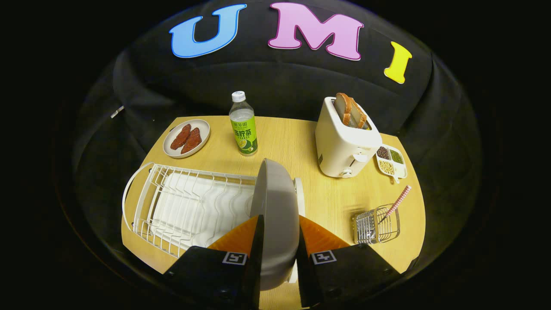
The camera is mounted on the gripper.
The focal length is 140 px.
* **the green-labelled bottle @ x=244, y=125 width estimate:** 2.3 inches
